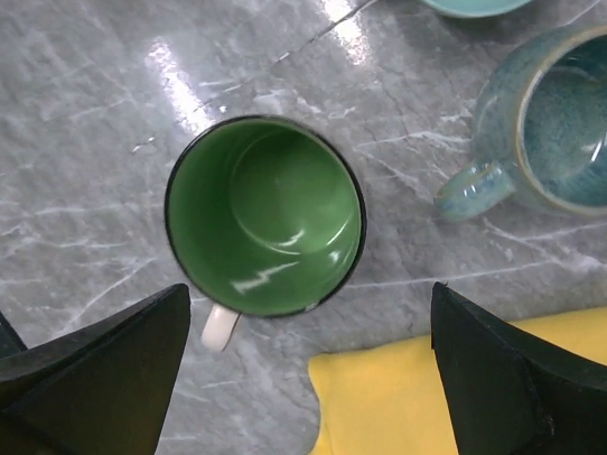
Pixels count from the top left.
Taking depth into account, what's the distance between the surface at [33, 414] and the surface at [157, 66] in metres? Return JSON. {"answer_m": 0.289}
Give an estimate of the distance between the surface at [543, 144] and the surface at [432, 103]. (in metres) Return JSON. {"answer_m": 0.078}
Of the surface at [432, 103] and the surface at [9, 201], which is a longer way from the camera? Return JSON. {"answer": "surface at [9, 201]"}
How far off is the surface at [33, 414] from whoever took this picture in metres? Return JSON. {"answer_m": 0.071}
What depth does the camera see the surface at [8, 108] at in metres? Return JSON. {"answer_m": 0.337}
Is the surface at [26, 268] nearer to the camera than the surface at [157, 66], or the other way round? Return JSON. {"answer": "surface at [157, 66]"}
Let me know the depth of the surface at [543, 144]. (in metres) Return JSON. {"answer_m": 0.287}
